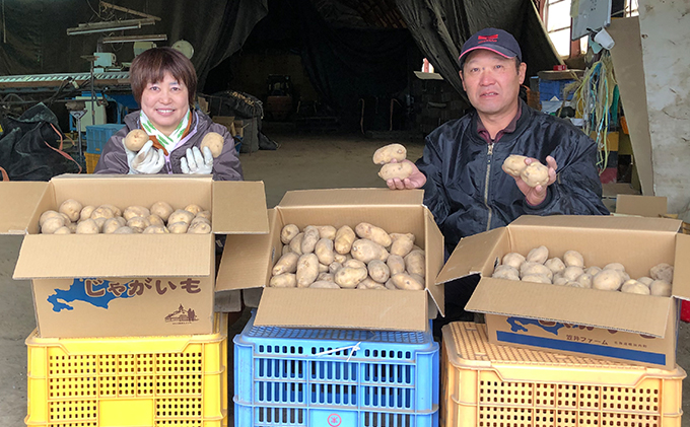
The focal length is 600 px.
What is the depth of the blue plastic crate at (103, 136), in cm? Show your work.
Edges: (87, 126), (124, 126)
Physical size: about 30.9 cm
Size in the image = 124 - 87 = 37 px
Distance = focal length * physical size / size in the image = 600 * 30.9 / 37 = 501.1 cm
